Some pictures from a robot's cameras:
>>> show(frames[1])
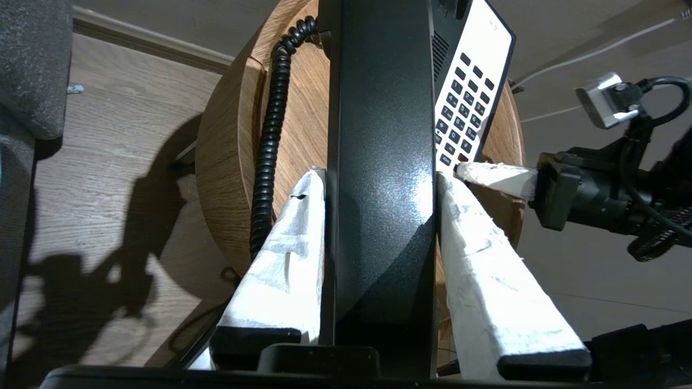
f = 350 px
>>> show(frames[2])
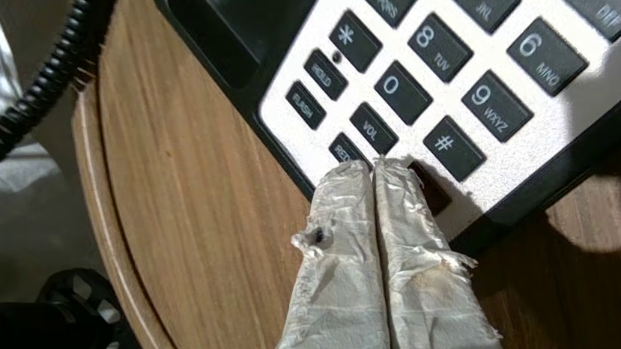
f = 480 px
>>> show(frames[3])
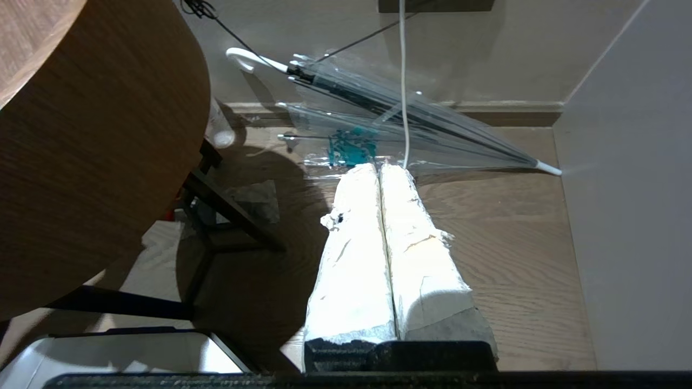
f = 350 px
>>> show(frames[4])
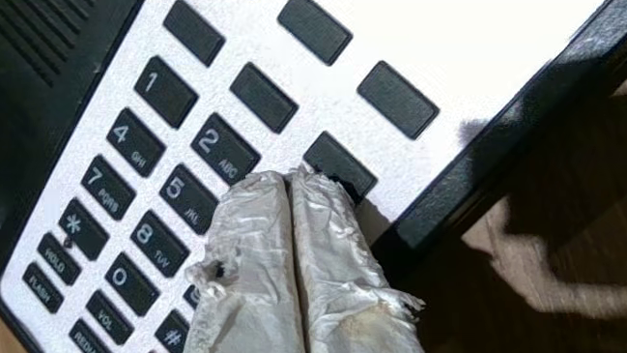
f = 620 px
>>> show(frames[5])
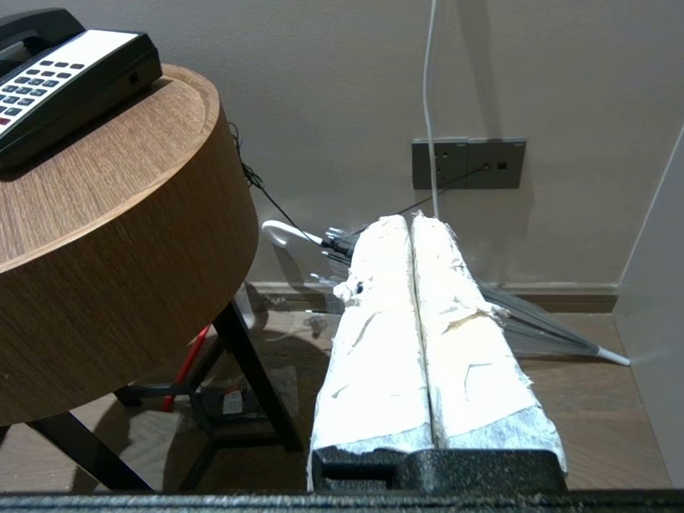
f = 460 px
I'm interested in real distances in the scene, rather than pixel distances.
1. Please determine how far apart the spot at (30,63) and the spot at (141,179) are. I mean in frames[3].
The estimated distance from the spot at (141,179) to the spot at (30,63) is 10.9 cm.
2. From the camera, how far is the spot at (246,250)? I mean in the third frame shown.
The image puts the spot at (246,250) at a depth of 74.4 cm.
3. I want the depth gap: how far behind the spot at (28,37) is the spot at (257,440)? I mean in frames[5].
The range offset of the spot at (257,440) beyond the spot at (28,37) is 30.0 cm.
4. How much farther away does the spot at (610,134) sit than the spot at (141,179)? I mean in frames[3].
The distance from the camera to the spot at (610,134) minus the distance to the spot at (141,179) comes out to 31.2 cm.
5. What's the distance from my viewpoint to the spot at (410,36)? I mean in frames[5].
From where the picture was taken, the spot at (410,36) is about 60.4 cm away.
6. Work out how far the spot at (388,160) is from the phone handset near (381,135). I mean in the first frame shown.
The estimated distance from the phone handset near (381,135) to the spot at (388,160) is 0.8 cm.
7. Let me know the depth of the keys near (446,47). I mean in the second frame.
Along the camera's viewing axis, the keys near (446,47) are 11.7 cm out.
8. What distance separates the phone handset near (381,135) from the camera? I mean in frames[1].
The phone handset near (381,135) lies at roughly 10.6 cm from the camera.
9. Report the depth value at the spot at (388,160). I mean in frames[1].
From the look of it, the spot at (388,160) is 10.4 cm from the camera.
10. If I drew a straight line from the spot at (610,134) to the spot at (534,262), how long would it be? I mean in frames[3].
The straight-line distance between the spot at (610,134) and the spot at (534,262) is 27.6 cm.
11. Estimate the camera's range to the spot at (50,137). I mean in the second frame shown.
From the look of it, the spot at (50,137) is 48.1 cm from the camera.
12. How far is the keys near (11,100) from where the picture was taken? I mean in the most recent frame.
Relative to the camera, the keys near (11,100) sit at a depth of 44.6 cm.
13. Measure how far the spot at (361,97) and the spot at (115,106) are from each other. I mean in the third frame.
The distance of the spot at (361,97) from the spot at (115,106) is about 48.2 cm.
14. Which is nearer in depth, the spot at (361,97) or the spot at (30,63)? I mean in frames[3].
Between the spot at (361,97) and the spot at (30,63), the one that comes first in depth is the spot at (30,63).
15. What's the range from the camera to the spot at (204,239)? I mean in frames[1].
The camera sees the spot at (204,239) at a depth of 79.3 cm.
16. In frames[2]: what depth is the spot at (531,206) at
In camera coordinates, the spot at (531,206) has a depth of 11.3 cm.
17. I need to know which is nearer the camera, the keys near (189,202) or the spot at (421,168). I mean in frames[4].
Of the spot at (421,168) and the keys near (189,202), the one nearer the lens is the spot at (421,168).
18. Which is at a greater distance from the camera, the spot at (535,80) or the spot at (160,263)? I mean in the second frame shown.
Between the spot at (535,80) and the spot at (160,263), the object deeper in the scene is the spot at (160,263).
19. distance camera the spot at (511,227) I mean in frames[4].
Along the camera's viewing axis, the spot at (511,227) is 15.8 cm out.
